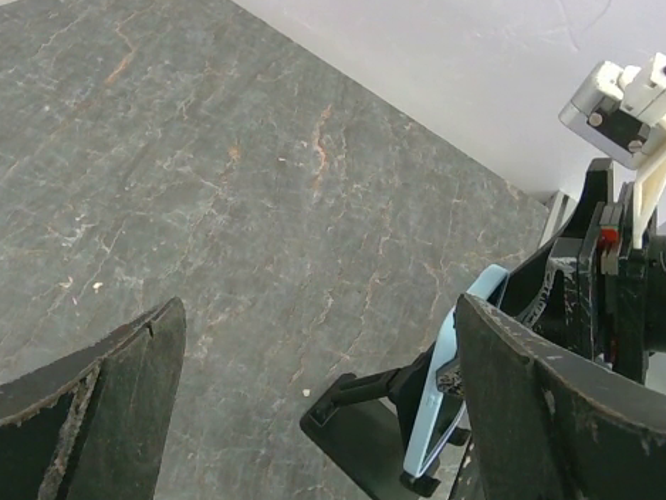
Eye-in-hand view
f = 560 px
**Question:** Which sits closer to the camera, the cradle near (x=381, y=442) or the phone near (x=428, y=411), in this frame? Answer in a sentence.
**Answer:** The phone is the nearer one.

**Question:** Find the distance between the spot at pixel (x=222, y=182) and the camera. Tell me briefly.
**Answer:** About 60.1 centimetres.

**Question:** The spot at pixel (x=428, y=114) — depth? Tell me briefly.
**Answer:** Roughly 82.8 centimetres from the viewpoint.

